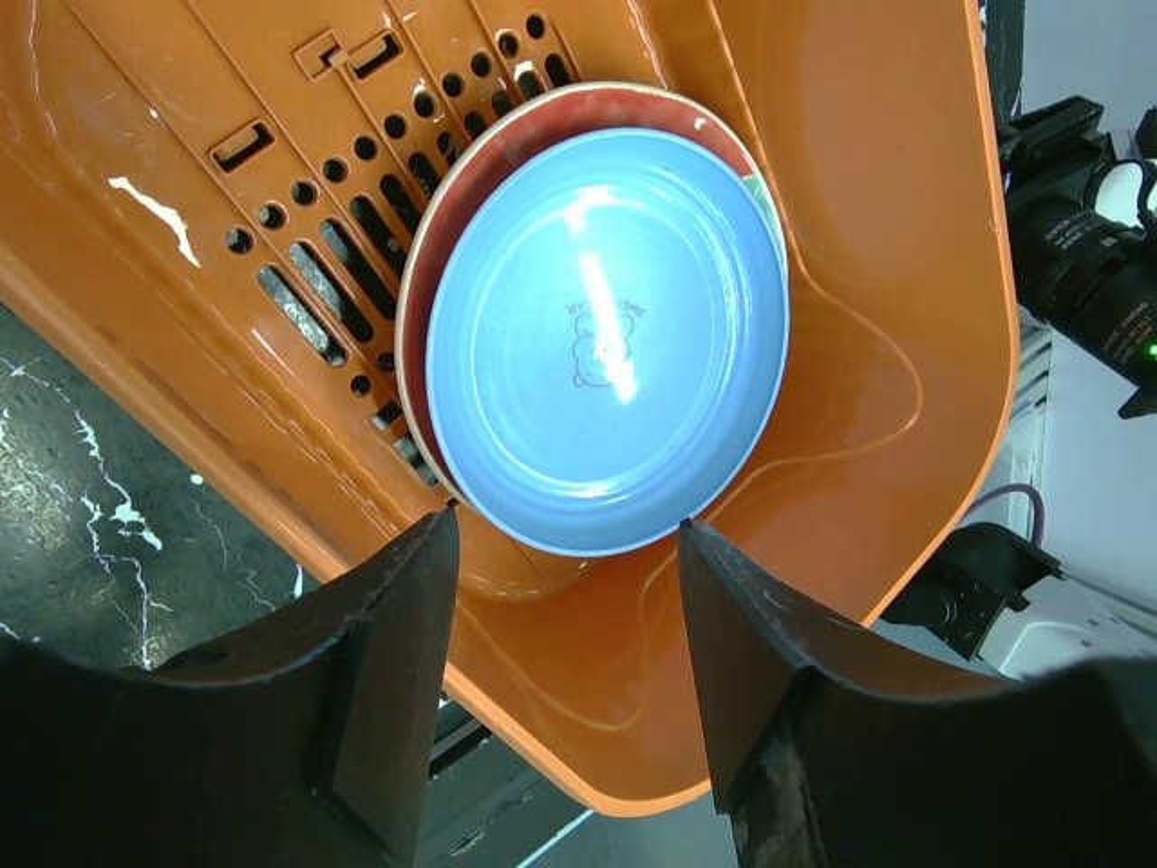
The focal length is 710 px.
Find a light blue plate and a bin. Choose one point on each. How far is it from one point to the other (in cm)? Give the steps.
Light blue plate: pixel (608, 342), depth ~ 34.9 cm
Bin: pixel (223, 167), depth ~ 26.3 cm
Gap in the image plane ~ 15.8 cm
Depth gap = 34.9 - 26.3 = 8.6 cm
Distance = sqrt(gap in the image plane**2 + depth gap**2) = sqrt(15.8**2 + 8.6**2) = 18.0 cm
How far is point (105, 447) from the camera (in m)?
0.29
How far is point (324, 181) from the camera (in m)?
0.28
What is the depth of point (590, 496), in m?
0.37
